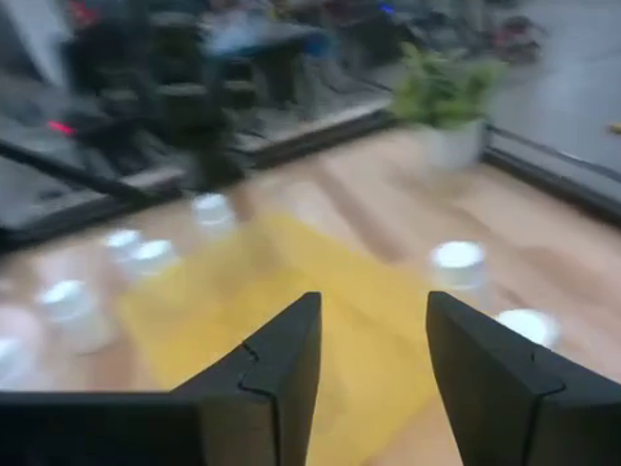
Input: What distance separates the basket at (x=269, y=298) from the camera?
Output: The depth is 44.4 cm.
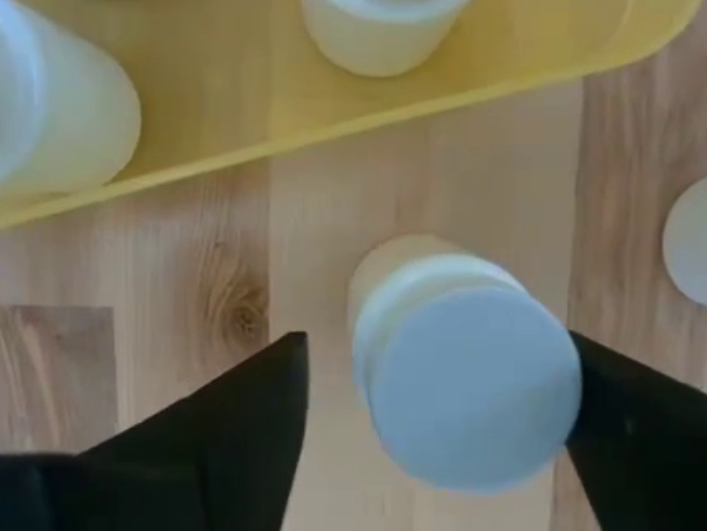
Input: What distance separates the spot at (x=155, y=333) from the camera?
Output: The depth is 15.6 cm.
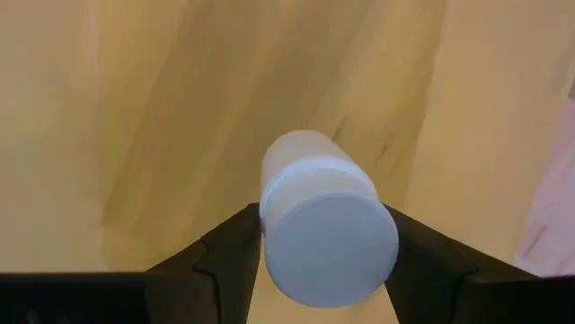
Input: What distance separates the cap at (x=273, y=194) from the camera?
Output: The depth is 8.8 cm.
